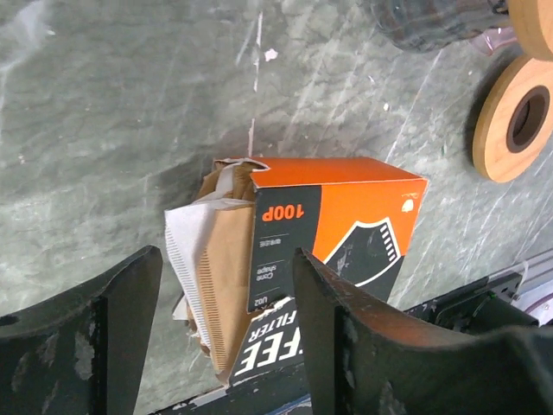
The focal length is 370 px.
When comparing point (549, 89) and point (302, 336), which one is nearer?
point (302, 336)

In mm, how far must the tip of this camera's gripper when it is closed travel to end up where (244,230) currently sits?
43

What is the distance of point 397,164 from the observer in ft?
1.056

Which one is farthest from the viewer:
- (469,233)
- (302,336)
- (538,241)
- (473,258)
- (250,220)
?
(538,241)

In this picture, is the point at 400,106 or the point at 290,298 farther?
the point at 400,106

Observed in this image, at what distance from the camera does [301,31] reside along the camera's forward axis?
0.222 meters

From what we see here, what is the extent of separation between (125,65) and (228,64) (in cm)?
5.6

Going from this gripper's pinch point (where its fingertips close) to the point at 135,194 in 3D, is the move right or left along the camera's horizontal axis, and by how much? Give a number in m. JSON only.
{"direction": "left", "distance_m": 0.058}

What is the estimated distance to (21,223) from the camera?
172 millimetres

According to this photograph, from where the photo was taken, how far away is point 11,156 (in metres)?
0.160

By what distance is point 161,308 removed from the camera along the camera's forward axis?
0.788 ft

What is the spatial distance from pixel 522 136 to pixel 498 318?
9.32 inches

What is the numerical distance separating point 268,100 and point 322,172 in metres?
0.055

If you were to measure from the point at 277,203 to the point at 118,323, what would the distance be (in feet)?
0.359

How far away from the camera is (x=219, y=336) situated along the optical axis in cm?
20.6

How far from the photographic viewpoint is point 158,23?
17.5cm

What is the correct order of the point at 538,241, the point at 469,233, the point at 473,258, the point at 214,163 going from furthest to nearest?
the point at 538,241
the point at 473,258
the point at 469,233
the point at 214,163

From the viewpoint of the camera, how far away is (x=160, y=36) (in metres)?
0.178

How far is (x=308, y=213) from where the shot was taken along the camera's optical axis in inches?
7.97

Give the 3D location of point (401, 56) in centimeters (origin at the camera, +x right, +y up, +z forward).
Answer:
(8.9, 10.8, 27.6)

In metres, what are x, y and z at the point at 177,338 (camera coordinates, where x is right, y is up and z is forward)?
(-0.071, -0.094, 0.260)

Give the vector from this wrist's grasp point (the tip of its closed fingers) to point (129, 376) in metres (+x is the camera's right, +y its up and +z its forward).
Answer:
(-0.022, -0.030, -0.045)

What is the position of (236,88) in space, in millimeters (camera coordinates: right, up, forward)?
(-23, 68, 212)

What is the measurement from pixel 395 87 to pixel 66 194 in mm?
236

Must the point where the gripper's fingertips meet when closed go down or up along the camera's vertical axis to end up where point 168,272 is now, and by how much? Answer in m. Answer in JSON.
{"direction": "down", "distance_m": 0.023}

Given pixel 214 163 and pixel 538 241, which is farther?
pixel 538 241

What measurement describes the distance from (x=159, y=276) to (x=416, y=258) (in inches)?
12.66
